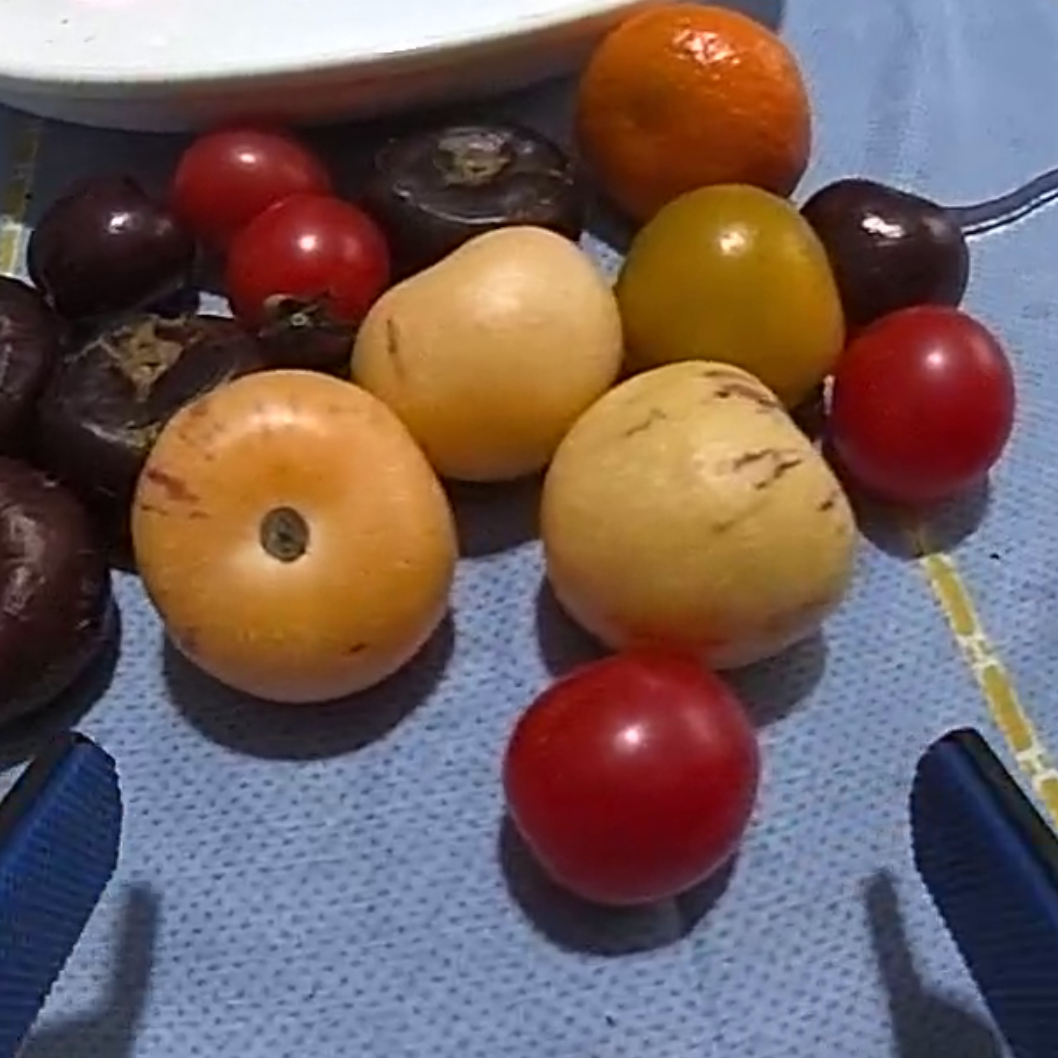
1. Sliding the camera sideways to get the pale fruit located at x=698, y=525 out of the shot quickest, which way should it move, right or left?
Left
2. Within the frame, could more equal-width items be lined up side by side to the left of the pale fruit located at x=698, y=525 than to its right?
Yes
